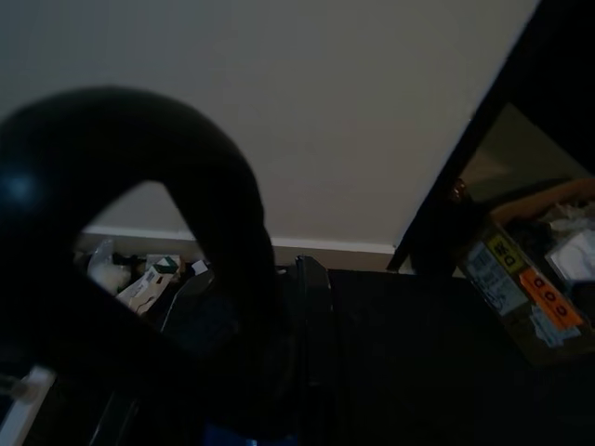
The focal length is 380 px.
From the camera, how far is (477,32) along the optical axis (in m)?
0.434

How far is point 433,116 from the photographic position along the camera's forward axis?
1.735ft

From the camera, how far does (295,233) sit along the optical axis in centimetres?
76.0

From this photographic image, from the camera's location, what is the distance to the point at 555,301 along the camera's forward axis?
24.89 inches

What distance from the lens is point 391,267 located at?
2.707 feet

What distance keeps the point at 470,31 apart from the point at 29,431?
0.858 m

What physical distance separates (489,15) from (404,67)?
0.337ft

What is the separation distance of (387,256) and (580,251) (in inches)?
13.68

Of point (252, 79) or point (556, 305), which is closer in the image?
point (252, 79)

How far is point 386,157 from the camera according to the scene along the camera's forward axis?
0.593 metres

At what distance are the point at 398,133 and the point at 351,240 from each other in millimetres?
279

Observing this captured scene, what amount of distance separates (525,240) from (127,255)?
2.701 feet

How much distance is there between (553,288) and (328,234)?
0.401 metres

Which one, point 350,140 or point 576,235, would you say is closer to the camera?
point 350,140

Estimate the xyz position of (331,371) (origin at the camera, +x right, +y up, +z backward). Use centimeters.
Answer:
(0.6, -2.7, -6.5)

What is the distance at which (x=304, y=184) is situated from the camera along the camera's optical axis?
64.4 centimetres

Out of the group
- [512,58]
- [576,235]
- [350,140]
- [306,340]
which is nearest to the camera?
[306,340]

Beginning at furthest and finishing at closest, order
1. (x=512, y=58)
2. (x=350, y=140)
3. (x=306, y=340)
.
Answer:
(x=350, y=140)
(x=512, y=58)
(x=306, y=340)

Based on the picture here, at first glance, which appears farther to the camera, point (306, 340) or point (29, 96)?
point (29, 96)

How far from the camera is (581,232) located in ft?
2.273

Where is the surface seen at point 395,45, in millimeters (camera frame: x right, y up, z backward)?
(119, 205, -449)

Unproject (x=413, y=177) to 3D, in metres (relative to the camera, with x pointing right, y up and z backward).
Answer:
(0.195, 0.064, -0.626)

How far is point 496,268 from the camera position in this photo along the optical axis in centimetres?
74.1
